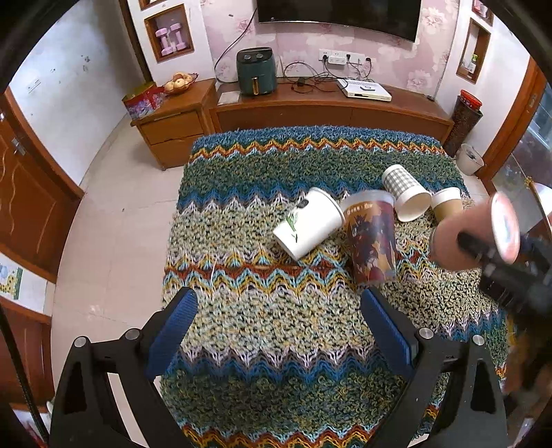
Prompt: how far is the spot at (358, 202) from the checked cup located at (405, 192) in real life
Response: 0.099 m

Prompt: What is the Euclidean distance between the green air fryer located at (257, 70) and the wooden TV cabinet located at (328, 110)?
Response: 0.482 m

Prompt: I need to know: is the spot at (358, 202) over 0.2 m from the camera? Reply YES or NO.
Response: YES

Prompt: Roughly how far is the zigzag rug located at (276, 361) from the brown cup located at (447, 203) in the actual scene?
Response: 0.371 m

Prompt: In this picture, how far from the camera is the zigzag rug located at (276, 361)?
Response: 0.245 m

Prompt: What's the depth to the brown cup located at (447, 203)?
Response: 0.277 m

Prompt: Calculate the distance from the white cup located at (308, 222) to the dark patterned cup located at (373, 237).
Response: 0.085 m

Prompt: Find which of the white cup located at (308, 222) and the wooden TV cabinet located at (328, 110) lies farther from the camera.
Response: the wooden TV cabinet

